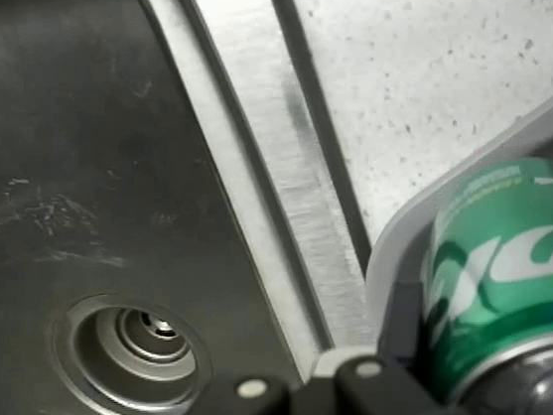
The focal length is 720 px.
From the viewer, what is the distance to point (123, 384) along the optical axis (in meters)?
0.567

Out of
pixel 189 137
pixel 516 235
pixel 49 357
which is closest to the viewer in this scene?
pixel 516 235

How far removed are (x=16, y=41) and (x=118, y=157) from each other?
0.261 feet

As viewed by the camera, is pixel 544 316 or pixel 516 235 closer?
pixel 544 316

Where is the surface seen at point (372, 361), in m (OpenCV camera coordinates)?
(0.017, 0.027, 0.124)

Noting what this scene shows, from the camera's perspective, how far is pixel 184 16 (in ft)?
0.867

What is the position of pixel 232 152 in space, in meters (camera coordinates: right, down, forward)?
(-0.016, -0.021, 0.283)

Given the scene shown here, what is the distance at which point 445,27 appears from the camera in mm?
240

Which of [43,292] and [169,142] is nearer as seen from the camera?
[169,142]

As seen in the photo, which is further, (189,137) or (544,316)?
(189,137)

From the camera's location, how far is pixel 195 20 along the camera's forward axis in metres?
0.261

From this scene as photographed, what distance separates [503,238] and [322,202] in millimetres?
130

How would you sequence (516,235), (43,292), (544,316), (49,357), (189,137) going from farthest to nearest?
1. (49,357)
2. (43,292)
3. (189,137)
4. (516,235)
5. (544,316)

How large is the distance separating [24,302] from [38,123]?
5.45 inches

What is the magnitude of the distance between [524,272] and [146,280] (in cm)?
38.2

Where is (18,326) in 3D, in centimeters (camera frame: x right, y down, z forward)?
(-17.4, 8.3, 53.9)

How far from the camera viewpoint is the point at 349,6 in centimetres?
24.6

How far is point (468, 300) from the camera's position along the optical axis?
5.60 inches

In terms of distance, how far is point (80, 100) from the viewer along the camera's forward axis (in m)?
0.440

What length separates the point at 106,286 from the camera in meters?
0.507

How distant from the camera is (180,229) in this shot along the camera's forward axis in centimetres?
46.8

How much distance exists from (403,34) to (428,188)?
5.3cm
